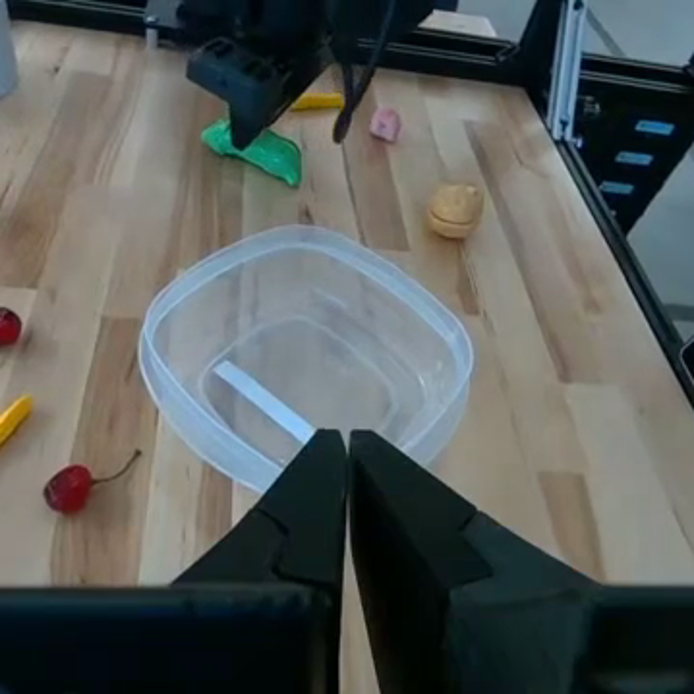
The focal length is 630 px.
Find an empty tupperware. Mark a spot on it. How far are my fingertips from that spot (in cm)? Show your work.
Where the fingertips would meet: pixel (356, 464), depth ≈ 11.0 cm
Empty tupperware: pixel (308, 358), depth ≈ 41.0 cm
Forward = object depth - fingertip depth = 41.0 - 11.0 = 30.0 cm
Right of the fingertips ≈ -0.4 cm
Down from the fingertips ≈ -1.6 cm
Straight-line distance = √(forward² + right² + down²) = √(30.0² + (-0.4)² + (-1.6)²) = 30.0 cm
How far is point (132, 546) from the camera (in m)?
0.316
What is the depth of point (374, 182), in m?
0.547
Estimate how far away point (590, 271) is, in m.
0.515
